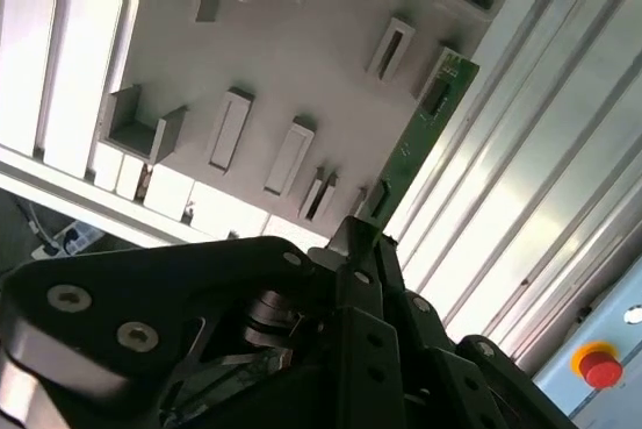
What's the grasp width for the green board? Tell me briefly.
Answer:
roughly 1.1 cm
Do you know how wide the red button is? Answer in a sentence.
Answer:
It's about 3.2 cm across.
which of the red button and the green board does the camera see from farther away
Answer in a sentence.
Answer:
The farther one is the red button.
